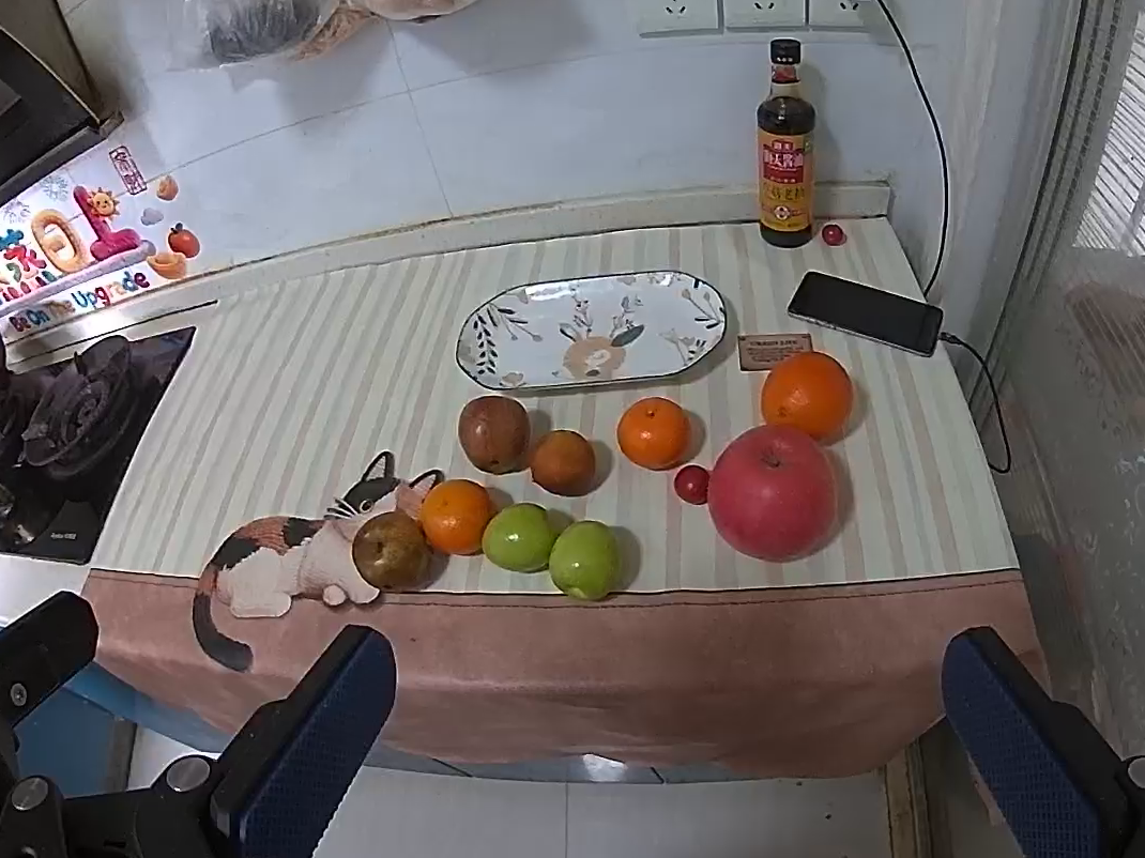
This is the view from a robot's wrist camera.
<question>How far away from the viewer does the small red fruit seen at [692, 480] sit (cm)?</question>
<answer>54.8 centimeters.</answer>
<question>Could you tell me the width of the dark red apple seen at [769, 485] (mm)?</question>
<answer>96 millimeters.</answer>
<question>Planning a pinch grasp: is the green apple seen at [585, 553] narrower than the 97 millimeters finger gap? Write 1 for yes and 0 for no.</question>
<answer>1</answer>
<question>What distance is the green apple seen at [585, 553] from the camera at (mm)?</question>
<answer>477 millimeters.</answer>
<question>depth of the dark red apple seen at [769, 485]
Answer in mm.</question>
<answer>477 millimeters.</answer>
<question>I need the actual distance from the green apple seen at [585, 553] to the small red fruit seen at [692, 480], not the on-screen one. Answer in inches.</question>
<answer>4.6 inches.</answer>
